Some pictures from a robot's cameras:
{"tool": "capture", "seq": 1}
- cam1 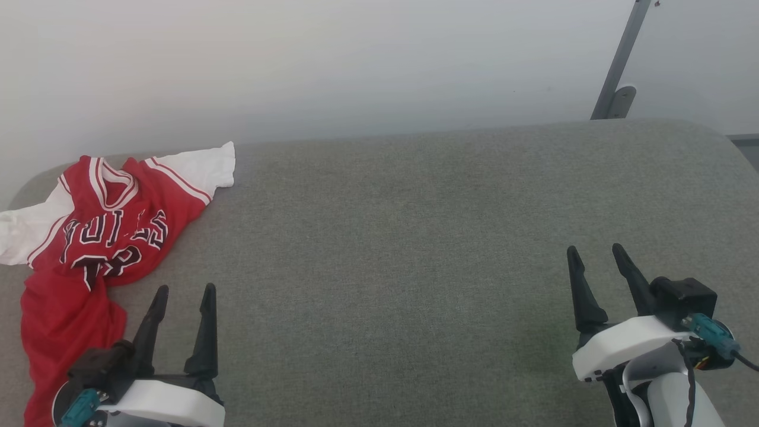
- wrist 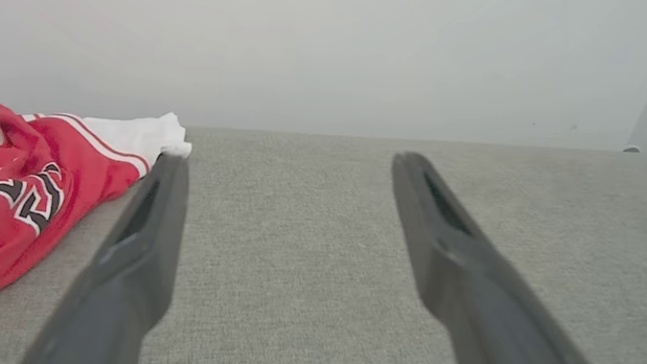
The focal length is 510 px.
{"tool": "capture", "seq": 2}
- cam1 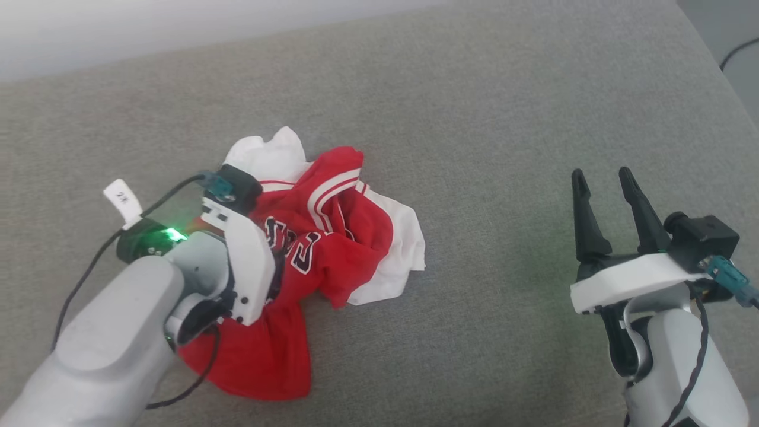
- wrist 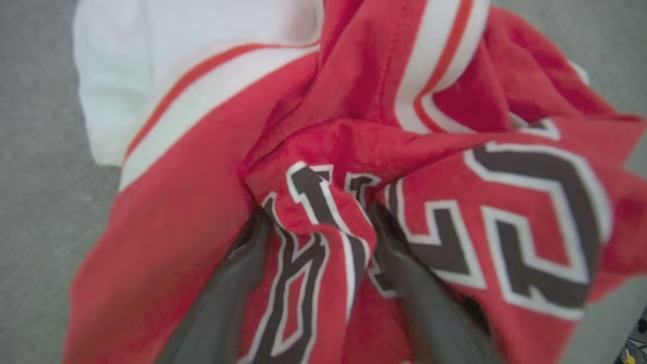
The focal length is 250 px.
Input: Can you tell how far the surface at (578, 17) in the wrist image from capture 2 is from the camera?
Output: Its depth is about 173 mm.
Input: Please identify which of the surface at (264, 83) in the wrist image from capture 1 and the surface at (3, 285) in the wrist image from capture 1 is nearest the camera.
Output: The closer one is the surface at (3, 285) in the wrist image from capture 1.
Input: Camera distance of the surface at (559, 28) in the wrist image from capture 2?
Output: Around 167 mm.
